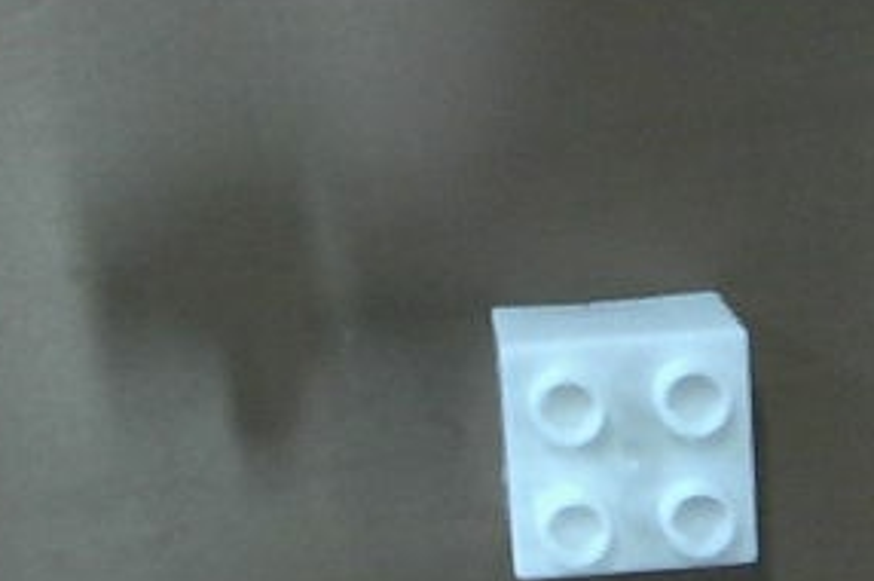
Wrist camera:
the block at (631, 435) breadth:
0.030 m.
